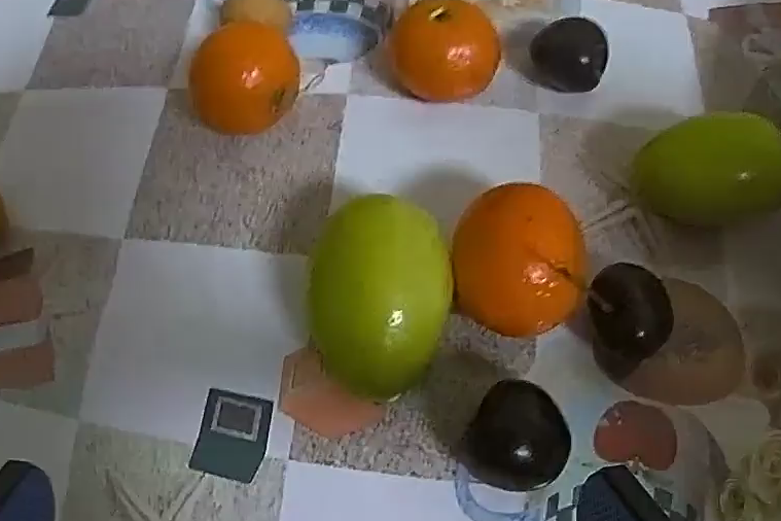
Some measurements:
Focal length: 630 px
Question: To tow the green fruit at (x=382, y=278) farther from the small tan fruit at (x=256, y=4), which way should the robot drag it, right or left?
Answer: right

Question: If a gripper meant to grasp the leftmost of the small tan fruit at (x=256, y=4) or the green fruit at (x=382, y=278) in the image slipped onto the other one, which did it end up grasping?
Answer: the green fruit

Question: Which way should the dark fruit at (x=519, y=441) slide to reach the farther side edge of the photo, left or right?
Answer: left

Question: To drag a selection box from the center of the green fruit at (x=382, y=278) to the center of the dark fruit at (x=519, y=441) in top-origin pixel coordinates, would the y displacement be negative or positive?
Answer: positive

